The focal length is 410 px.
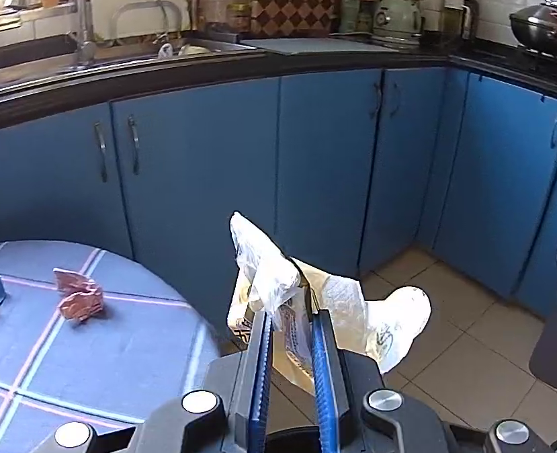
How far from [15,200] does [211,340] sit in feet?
1.546

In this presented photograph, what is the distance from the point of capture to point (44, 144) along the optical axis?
60.7 centimetres

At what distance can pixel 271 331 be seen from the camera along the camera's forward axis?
0.111m

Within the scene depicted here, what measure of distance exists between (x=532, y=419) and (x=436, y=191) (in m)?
0.867

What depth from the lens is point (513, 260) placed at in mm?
1238

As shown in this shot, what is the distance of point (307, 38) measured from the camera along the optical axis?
4.160ft

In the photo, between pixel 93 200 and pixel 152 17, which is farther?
pixel 152 17

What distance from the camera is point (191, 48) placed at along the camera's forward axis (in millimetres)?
905

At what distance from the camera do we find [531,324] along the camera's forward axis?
1.223m

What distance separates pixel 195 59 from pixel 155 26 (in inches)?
16.74

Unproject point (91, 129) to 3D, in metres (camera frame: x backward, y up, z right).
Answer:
(-0.652, 0.167, -0.326)

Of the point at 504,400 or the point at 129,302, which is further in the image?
the point at 504,400

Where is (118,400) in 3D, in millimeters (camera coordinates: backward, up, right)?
(-325, -154, -142)

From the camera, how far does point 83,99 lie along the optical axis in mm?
624

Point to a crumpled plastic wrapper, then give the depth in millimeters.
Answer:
(291, 293), 113 millimeters

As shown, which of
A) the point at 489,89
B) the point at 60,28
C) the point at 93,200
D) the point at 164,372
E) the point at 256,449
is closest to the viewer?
the point at 256,449

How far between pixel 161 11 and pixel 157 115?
1.719 ft

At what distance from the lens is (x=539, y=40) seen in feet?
3.585
